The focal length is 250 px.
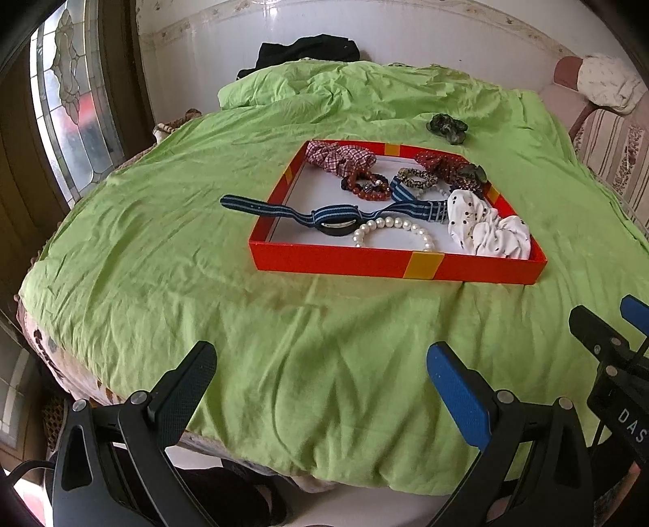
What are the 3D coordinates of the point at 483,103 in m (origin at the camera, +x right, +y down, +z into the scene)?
(0.462, -0.477, 0.478)

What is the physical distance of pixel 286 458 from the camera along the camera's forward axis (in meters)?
0.112

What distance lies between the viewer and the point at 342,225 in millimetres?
224

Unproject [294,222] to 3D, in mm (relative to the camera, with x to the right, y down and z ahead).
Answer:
(-27, -47, 241)

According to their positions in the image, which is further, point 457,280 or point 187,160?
point 187,160

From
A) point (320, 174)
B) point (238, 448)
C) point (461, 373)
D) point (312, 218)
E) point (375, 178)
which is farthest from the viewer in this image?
point (320, 174)

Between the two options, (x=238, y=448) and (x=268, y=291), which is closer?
(x=238, y=448)

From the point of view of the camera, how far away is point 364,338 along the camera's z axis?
151mm

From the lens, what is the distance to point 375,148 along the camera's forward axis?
1.183 feet

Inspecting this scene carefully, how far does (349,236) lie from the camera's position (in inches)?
8.92

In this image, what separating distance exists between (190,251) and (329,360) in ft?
0.544

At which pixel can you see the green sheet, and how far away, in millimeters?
(170, 260), 206 millimeters

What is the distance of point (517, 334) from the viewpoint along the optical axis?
14.6 cm

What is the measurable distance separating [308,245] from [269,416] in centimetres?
11.8

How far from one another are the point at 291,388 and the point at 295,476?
0.207ft

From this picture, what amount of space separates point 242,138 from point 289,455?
55.6 cm

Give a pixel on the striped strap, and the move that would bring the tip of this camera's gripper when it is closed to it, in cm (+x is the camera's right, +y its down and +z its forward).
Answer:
[259,206], offset (-5.5, -9.1, 8.0)

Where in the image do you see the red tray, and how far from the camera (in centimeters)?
(389, 263), 18.0 centimeters

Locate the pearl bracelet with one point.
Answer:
[396, 231]

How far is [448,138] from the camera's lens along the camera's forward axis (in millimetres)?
455

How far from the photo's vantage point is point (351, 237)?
0.737ft
